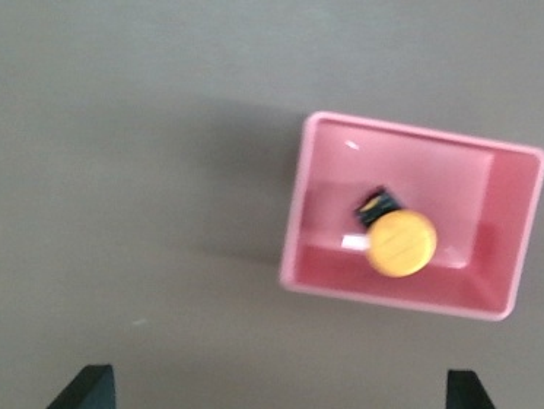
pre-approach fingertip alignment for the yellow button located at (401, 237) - right: 5.8 cm, then up: 0.6 cm
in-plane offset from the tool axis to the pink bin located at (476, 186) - right: 12.4 cm, then up: 2.5 cm
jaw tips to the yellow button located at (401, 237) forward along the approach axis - 16.6 cm
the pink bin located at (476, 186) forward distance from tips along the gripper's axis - 24.8 cm
